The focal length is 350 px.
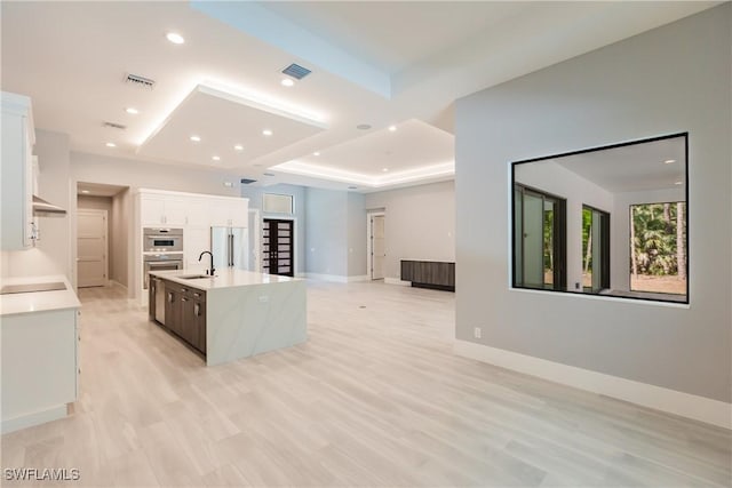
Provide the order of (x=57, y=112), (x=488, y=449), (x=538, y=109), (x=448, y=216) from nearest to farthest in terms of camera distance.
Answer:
(x=488, y=449) → (x=538, y=109) → (x=57, y=112) → (x=448, y=216)

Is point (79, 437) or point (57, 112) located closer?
point (79, 437)

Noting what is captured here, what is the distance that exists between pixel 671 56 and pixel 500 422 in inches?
120

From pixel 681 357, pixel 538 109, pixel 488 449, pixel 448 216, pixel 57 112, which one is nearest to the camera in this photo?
pixel 488 449

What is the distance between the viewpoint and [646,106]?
2744 mm

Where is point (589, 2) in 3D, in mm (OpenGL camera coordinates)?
(1609, 1736, -2488)

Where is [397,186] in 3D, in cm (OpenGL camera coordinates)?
(93, 170, -1027)

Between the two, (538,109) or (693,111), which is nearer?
(693,111)

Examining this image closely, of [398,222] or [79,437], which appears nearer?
[79,437]

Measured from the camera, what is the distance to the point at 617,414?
262 centimetres

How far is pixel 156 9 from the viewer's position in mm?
2457

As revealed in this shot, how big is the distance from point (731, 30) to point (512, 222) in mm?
1992

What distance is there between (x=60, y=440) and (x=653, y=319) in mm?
4378

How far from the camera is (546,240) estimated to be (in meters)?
3.53

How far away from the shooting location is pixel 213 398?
2912 millimetres

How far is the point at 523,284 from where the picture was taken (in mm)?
3529

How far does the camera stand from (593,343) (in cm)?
302

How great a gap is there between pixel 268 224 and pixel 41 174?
6.47 meters

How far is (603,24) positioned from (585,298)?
2.21 meters

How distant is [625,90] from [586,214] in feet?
3.49

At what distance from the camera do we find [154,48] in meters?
2.98

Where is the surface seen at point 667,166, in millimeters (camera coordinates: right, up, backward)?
(2374, 613, -2725)

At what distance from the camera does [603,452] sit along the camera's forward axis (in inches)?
85.2
